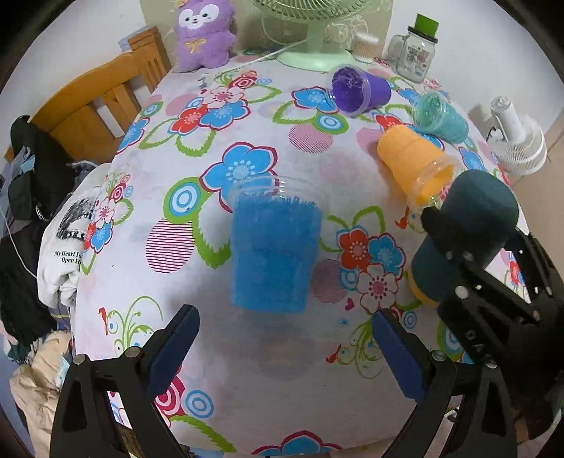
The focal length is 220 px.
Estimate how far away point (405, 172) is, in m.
0.177
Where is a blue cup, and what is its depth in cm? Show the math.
Location: (275, 247)
Edges: (230, 242), (318, 244)
Apparent span = √((318 - 230)² + (244 - 242)²) = 88 px
Physical span ≈ 5.7 cm
Depth = focal length · physical span / apparent span = 220 · 5.7 / 88 = 14.2 cm
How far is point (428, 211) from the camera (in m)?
0.120
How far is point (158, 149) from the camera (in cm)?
24.3
